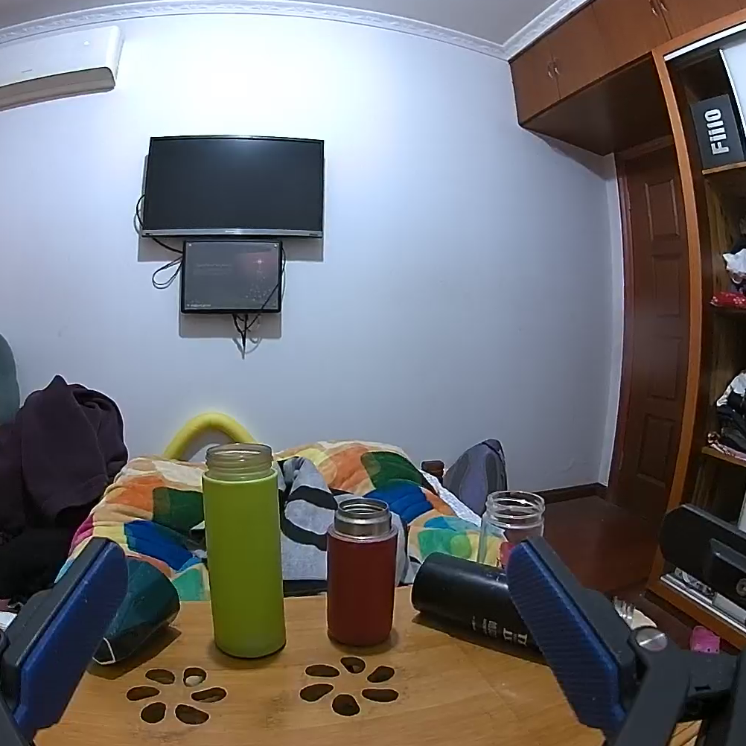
If this photo were flipped left to right, which half would the tall green cup appear in, right or left?

Right.

If the photo were rotated 180 degrees, which side would the tall green cup end up on, right or left?

Right.

